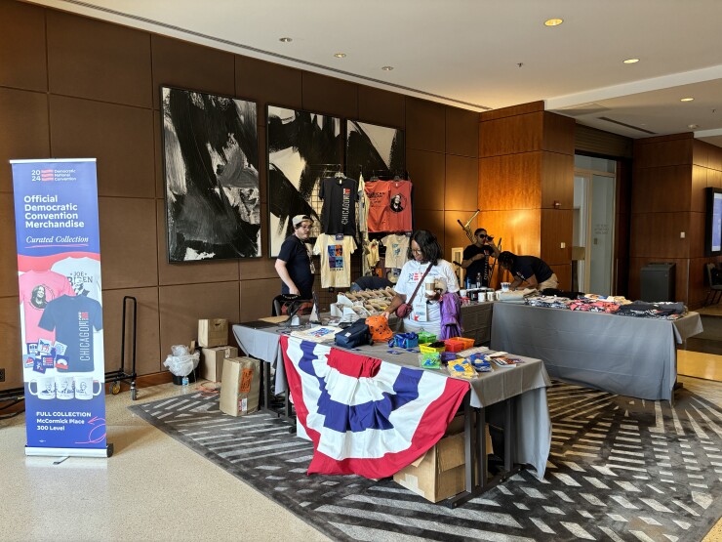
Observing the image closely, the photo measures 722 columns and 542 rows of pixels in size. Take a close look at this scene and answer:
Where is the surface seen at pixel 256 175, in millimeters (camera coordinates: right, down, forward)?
(-1187, -1082, 6242)

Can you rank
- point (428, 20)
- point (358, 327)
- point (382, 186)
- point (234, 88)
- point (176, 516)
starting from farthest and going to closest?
point (382, 186) → point (234, 88) → point (428, 20) → point (358, 327) → point (176, 516)

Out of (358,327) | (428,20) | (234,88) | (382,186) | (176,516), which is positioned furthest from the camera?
(382,186)

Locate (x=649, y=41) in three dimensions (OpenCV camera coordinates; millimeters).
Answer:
(2973, -2365, 5688)

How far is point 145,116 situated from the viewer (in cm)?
547

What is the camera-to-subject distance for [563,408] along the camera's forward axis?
4.87 metres

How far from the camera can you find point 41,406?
3.85m

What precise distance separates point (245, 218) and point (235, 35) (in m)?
1.88

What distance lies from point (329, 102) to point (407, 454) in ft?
16.6

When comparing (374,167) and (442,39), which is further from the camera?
(374,167)

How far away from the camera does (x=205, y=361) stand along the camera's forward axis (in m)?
5.80

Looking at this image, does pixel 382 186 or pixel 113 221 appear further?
pixel 382 186

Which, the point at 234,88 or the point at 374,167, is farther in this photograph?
the point at 374,167

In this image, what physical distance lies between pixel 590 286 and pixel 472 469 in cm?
878

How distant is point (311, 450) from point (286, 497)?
2.27ft

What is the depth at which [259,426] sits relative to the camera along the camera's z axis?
440 centimetres

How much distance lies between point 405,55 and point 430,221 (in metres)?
2.82

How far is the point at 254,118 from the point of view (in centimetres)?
620

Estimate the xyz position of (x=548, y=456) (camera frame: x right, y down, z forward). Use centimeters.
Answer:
(126, 124, 369)

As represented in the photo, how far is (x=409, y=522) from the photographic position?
9.68 feet

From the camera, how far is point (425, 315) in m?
4.07

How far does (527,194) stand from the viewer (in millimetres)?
8492

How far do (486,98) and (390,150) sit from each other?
1.72m
